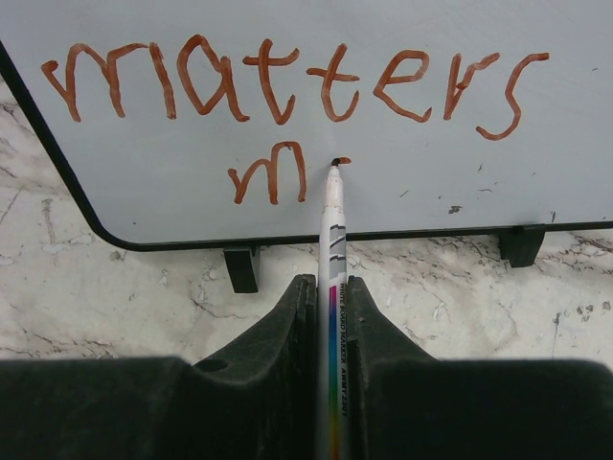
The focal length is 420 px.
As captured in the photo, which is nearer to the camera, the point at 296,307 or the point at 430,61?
the point at 296,307

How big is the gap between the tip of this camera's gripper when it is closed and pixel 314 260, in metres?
0.098

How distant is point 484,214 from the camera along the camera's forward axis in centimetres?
21.3

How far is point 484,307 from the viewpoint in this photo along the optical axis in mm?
242

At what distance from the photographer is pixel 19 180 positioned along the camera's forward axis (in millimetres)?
252

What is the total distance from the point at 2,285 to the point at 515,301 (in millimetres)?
294

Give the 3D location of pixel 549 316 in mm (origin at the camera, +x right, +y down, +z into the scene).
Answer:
(149, 53, 242)

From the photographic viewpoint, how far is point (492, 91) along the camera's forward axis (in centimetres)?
16.5

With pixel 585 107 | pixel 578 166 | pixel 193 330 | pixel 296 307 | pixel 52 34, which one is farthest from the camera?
pixel 193 330

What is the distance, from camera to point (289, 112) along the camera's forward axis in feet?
0.560

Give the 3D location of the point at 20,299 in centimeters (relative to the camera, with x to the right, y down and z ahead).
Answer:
(-15.5, 3.8, 24.2)

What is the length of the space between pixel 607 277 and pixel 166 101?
0.270 meters

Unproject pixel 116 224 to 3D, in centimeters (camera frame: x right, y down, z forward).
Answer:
(-9.2, -0.3, 21.2)

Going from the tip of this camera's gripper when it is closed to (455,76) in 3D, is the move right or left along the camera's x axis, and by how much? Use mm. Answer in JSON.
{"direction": "right", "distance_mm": 49}

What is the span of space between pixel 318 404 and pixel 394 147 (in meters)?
0.116

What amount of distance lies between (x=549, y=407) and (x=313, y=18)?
0.475ft

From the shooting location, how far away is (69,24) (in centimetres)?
14.6

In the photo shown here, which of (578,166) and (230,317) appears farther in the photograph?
(230,317)

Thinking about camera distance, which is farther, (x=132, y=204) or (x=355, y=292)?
(x=132, y=204)

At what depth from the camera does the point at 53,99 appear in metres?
0.165

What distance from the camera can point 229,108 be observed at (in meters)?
0.169

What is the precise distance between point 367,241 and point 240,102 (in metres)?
0.101

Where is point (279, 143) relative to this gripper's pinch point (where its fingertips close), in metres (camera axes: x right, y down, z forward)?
(-0.021, -0.057, 0.032)

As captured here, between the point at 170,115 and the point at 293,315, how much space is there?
0.352 ft

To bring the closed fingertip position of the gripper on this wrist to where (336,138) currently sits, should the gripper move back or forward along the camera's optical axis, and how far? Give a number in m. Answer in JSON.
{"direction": "forward", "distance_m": 0.031}

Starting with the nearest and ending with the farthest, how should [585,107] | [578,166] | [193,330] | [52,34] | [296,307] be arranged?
1. [296,307]
2. [52,34]
3. [585,107]
4. [578,166]
5. [193,330]

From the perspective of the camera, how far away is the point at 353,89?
0.164 metres
